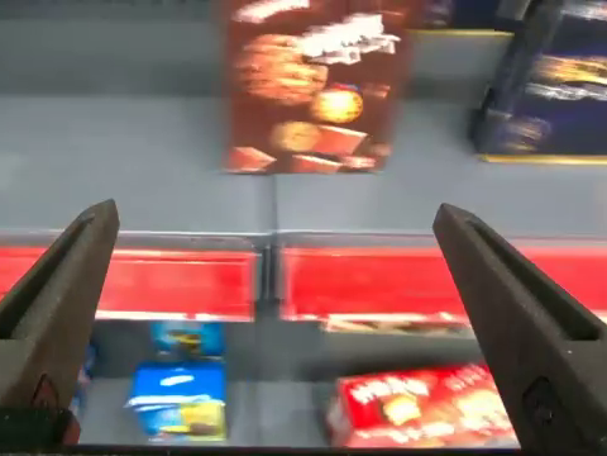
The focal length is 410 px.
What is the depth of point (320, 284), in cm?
22.6
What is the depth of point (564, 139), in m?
0.248
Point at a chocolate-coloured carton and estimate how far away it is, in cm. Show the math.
Pixel: (318, 51)
Edge pixels: (226, 86), (401, 86)
Apparent span = 401 - 226 = 175 px
Actual span ≈ 9.2 cm
Distance from the camera = focal length * actual span / apparent span = 410 * 9.2 / 175 = 21.6 cm
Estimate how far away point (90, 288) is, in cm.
10.1
